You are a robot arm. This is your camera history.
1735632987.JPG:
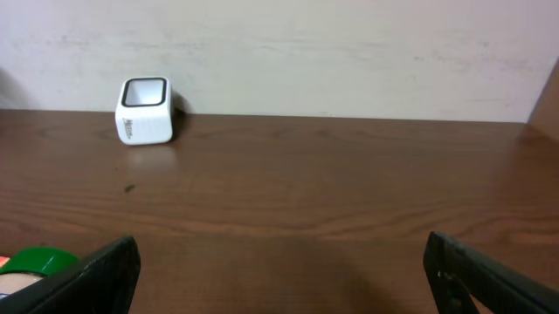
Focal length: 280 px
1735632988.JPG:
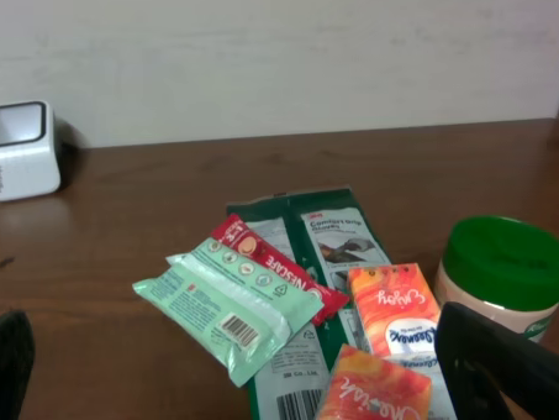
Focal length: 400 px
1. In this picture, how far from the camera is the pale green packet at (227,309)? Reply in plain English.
It's about 29.0 cm away.
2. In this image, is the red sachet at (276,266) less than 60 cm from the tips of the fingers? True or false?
True.
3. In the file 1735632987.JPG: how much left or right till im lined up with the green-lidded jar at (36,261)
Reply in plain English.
My estimate is 18.0 cm left.
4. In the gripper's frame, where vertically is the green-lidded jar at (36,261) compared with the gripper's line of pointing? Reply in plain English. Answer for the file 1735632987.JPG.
8.8 cm down in the wrist view.
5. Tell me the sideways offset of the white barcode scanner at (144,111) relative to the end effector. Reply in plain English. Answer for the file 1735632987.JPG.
Approximately 22.3 cm left.
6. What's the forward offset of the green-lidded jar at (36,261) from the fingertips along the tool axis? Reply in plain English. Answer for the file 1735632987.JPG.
About 8.5 cm along the axis.
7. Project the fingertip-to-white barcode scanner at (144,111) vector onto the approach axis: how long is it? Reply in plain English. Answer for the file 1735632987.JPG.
Around 38.3 cm to go.
